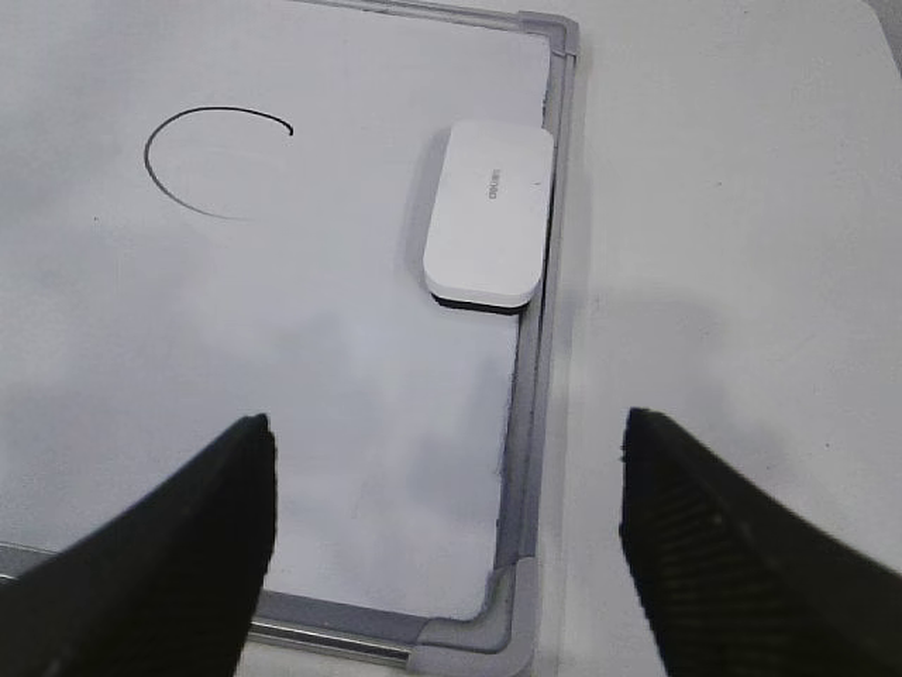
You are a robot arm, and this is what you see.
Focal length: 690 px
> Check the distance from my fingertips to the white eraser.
The gap is 0.241 m.
